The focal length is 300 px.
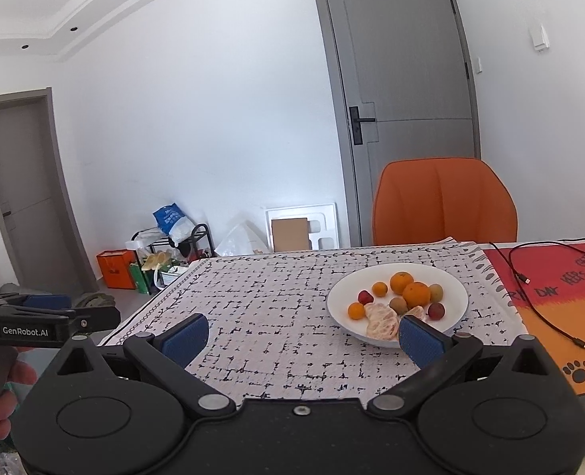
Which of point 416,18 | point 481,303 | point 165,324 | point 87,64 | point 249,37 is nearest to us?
point 481,303

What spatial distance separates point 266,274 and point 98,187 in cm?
244.6

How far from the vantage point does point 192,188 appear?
2.08m

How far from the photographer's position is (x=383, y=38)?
143.4 cm

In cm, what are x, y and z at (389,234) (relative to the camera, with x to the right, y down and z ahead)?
(27.5, -1.1, 81.3)

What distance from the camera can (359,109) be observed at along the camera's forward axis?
1.63 meters

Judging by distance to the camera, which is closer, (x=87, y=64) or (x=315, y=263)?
(x=315, y=263)

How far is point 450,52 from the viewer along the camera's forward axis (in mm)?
1356

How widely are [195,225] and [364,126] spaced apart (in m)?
1.37

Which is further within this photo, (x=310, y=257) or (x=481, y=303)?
(x=310, y=257)

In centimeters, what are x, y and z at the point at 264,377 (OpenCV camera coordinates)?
(-3.6, 17.4, 34.1)

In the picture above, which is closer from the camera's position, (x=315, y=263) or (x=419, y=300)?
(x=419, y=300)

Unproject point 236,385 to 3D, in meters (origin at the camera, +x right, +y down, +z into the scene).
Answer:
(-0.071, 0.184, 0.333)

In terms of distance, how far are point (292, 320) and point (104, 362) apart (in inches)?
15.71

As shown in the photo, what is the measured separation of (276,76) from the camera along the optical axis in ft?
5.49

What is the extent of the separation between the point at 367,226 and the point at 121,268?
6.775ft

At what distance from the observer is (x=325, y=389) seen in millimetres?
307

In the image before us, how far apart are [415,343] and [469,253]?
1.718ft

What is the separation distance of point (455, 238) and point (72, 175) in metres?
3.00

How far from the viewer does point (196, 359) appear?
0.39 m

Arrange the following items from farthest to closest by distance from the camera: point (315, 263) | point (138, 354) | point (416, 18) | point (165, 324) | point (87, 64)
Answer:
1. point (87, 64)
2. point (416, 18)
3. point (315, 263)
4. point (165, 324)
5. point (138, 354)

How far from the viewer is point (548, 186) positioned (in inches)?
32.81

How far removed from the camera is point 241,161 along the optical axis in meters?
1.93
